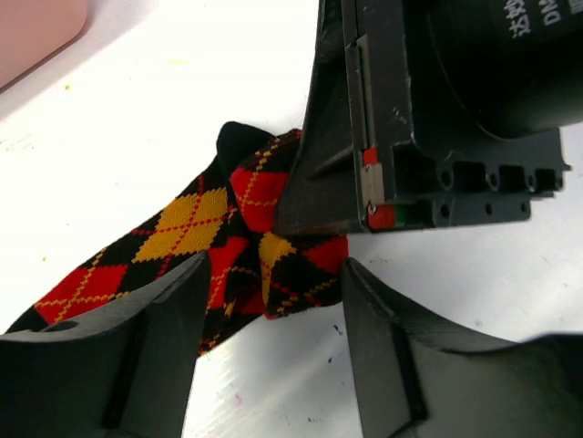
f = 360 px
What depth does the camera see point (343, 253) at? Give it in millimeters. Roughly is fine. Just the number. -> 151
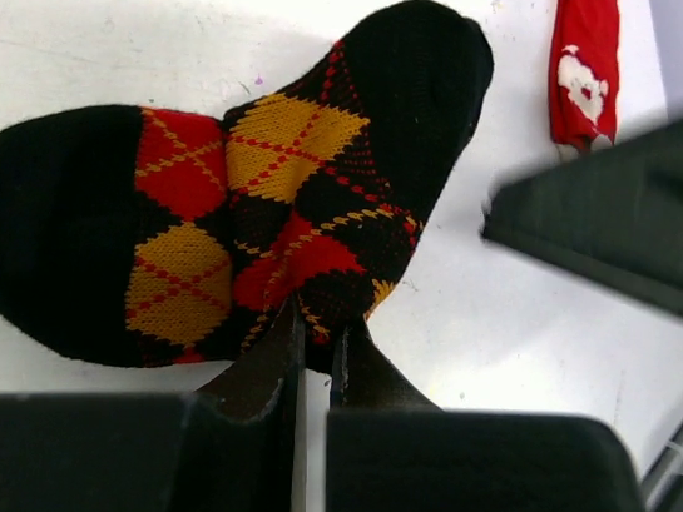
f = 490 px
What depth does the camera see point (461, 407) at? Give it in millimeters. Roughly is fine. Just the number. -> 233
